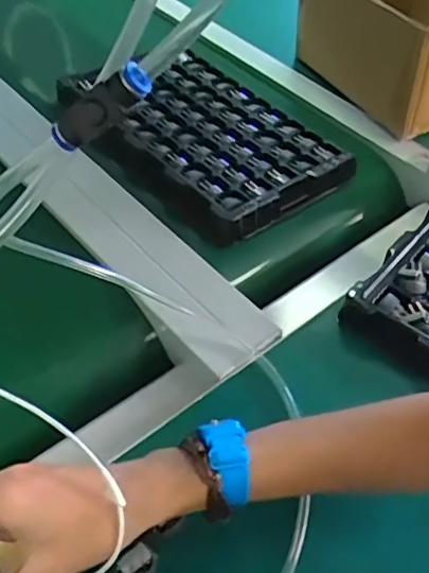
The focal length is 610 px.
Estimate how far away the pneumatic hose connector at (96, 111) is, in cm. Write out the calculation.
Edges: (57, 141), (145, 72)
Real size: about 4.6 cm
Size in the image = sqrt((145 - 57)^2 + (141 - 72)^2) = 112 px
Depth = focal length * real size / size in the image = 610 * 4.6 / 112 = 25.1 cm
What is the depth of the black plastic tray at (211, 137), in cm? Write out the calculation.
Edges: (159, 75), (310, 204)
Real size: about 24.3 cm
Size in the image = sqrt((310 - 159)^2 + (204 - 75)^2) = 199 px
Depth = focal length * real size / size in the image = 610 * 24.3 / 199 = 74.5 cm
